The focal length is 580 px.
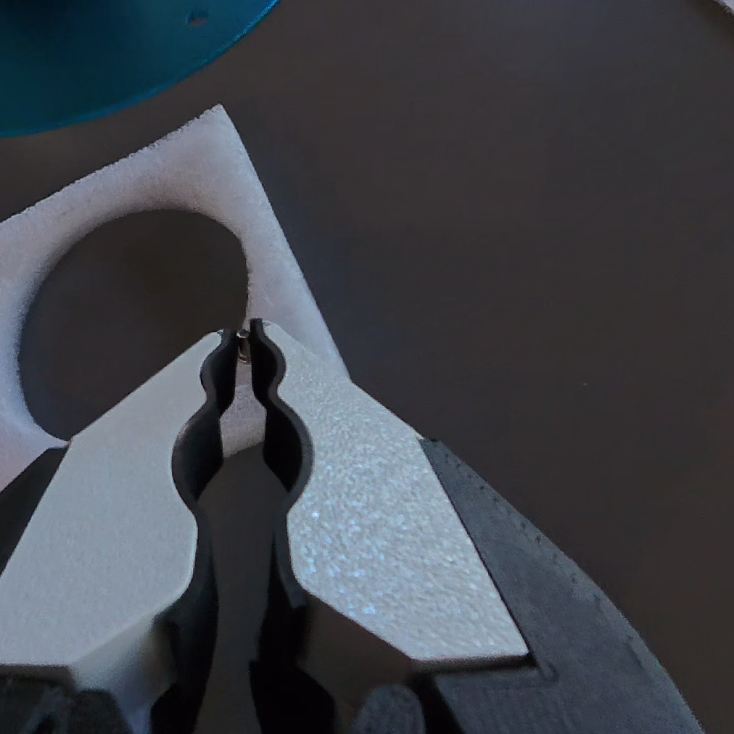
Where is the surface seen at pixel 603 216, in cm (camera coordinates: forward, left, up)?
(17.8, -6.1, 4.1)

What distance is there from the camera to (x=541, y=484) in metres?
0.151

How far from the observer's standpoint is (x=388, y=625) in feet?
0.226

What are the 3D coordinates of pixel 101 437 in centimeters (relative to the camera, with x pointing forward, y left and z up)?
(8.9, 4.4, -1.2)

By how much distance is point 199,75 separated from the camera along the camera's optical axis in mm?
231

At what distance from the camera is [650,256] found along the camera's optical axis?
0.171m

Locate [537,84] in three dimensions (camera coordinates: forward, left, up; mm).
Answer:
(201, -50, 88)

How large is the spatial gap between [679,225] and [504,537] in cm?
12.4

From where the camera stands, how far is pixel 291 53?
8.90 inches

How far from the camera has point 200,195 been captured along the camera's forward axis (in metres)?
0.194

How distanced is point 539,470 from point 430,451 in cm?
6.3

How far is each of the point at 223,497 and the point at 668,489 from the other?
107mm

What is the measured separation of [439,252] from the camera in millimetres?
181

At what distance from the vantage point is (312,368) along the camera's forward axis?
0.116m

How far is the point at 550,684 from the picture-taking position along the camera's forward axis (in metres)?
0.066
